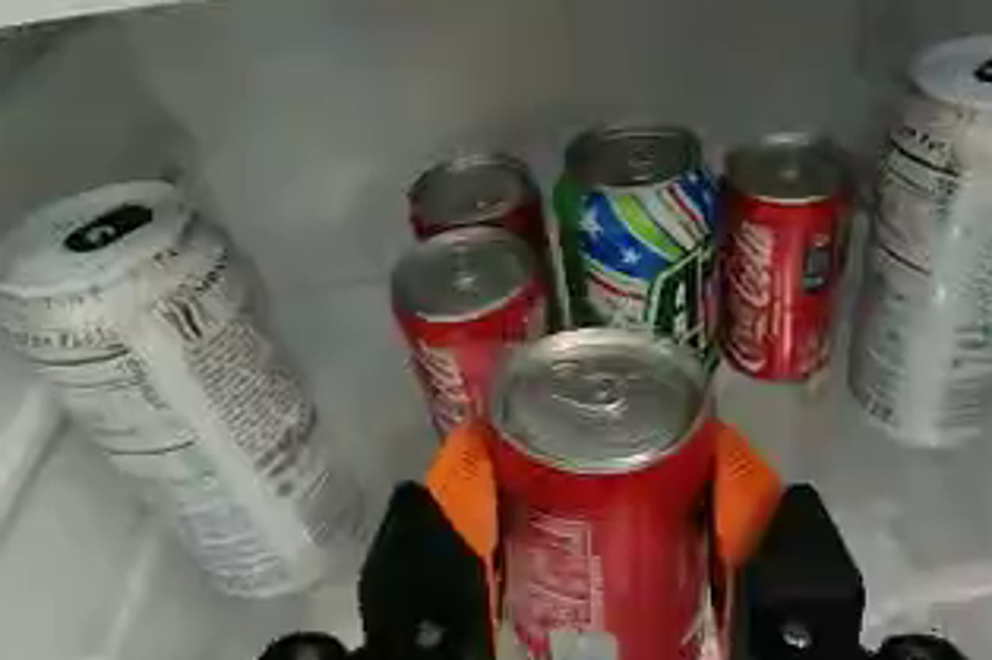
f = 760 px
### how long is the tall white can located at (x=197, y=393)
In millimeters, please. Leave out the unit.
155

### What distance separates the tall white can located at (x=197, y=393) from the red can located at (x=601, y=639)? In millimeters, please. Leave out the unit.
144

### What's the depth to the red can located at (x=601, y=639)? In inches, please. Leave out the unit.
7.6

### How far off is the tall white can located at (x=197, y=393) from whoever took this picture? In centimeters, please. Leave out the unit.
23.2

